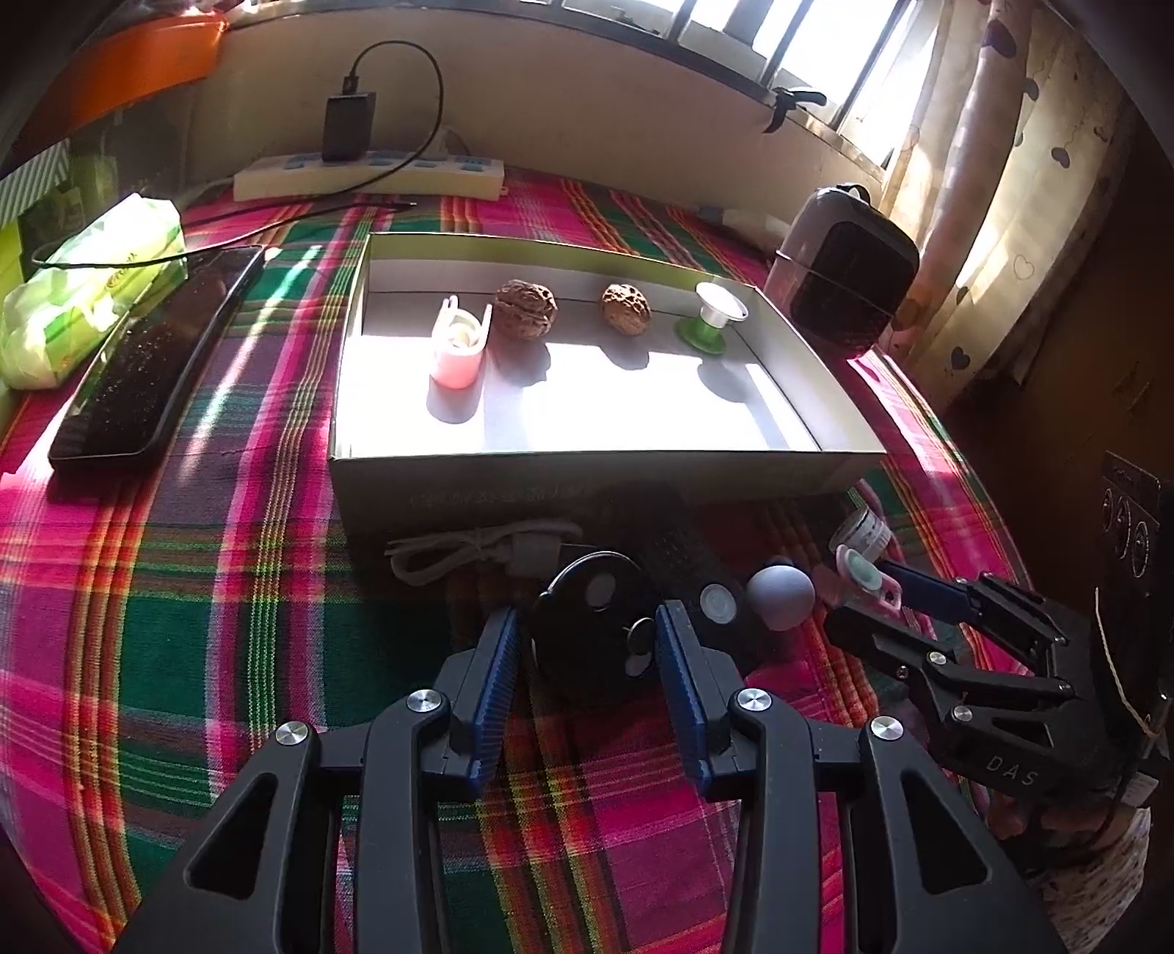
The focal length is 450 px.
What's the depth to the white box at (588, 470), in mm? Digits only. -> 131
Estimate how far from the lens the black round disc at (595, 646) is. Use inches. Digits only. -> 4.4
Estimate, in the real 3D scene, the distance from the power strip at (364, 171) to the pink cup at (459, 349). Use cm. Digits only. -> 28.1
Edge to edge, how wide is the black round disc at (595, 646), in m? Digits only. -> 0.037
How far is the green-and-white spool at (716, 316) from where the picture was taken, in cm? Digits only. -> 23.8
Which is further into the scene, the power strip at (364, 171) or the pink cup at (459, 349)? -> power strip
